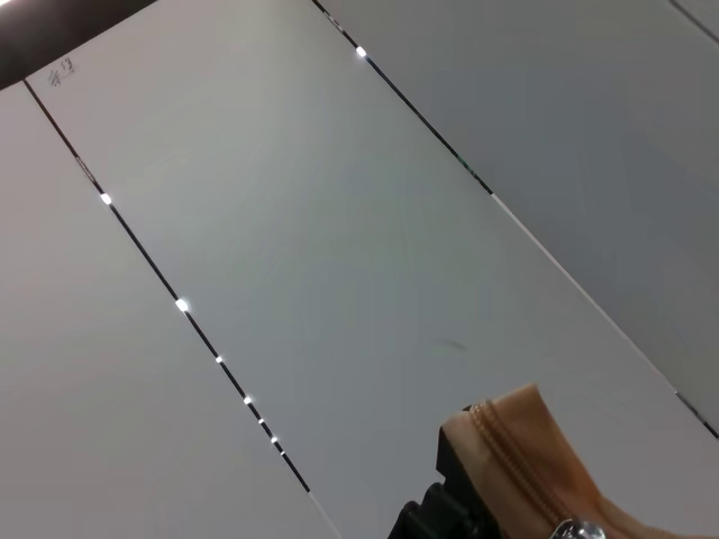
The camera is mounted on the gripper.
[request] In this picture, how far from the camera is the point at <70, 98>? Roughly is fine.
[reply] 99cm
[request] Please report the distance between the lens and the point at <354, 126>. Roughly is fine.
[reply] 97cm
[request] distance the point at <655, 517> and the point at <203, 481>
Roughly is fine.
[reply] 51cm
[request] Give me the depth of the point at <675, 440>. Roughly is fine.
[reply] 79cm
[request] In the actual world, the point at <699, 502> is how far from the point at <228, 496>? Roughly is fine.
[reply] 53cm
